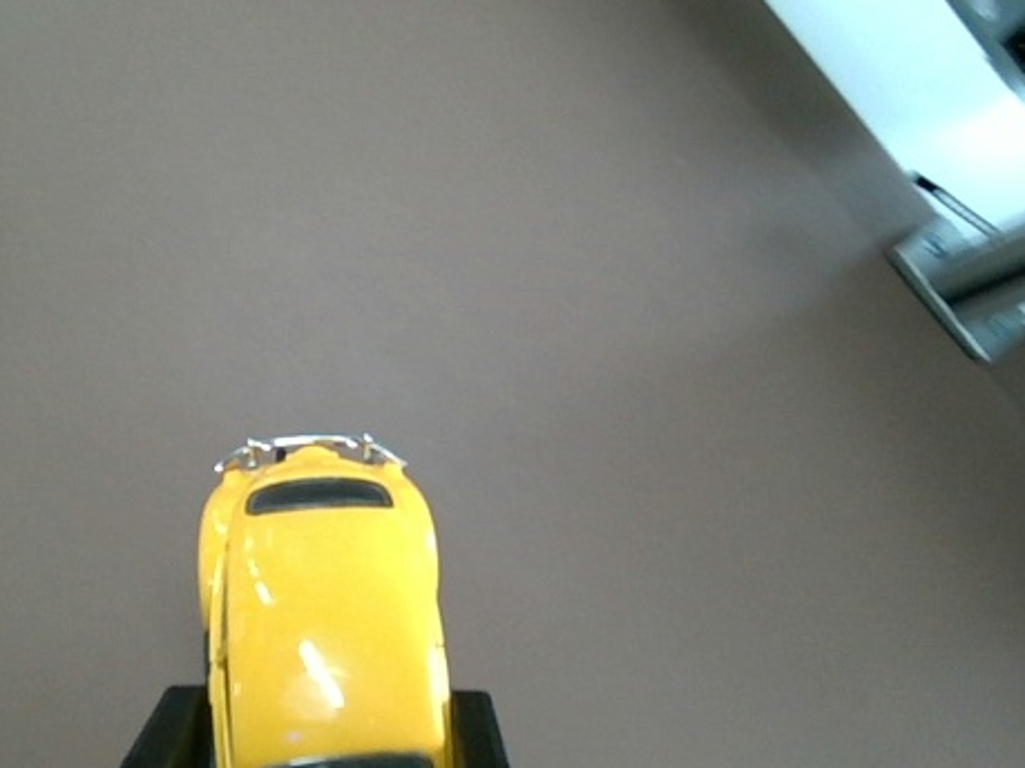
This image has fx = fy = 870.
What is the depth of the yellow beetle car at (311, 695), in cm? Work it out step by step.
True span ~ 3.9 cm
Edge pixels: (211, 695), (447, 695)
Span in the image = 447 - 211 = 236 px
Depth = focal length * true span / span in the image = 870 * 3.9 / 236 = 14.4 cm
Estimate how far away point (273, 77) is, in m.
0.492
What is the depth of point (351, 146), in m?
0.489
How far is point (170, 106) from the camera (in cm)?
48.4
